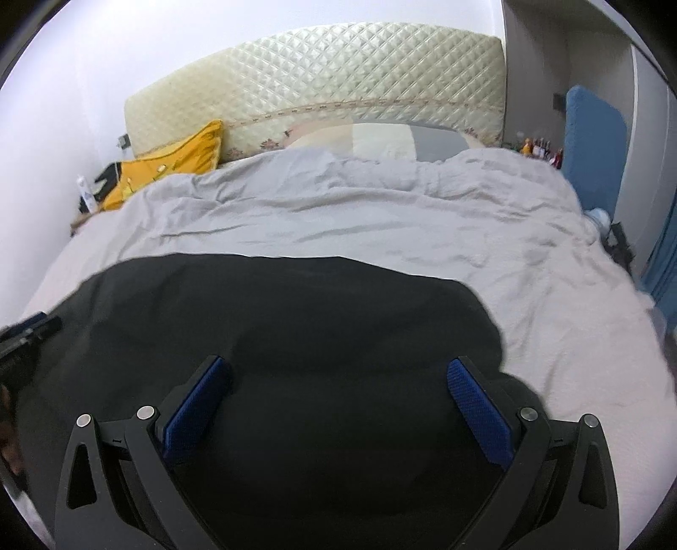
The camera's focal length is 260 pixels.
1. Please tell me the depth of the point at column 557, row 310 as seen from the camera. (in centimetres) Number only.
25.8
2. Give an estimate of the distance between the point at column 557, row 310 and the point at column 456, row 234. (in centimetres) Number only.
20.4
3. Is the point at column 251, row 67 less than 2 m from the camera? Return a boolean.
True
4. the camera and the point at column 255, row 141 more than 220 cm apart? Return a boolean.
False
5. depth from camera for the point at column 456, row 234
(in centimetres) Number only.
38.5
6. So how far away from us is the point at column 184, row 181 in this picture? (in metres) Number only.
0.532
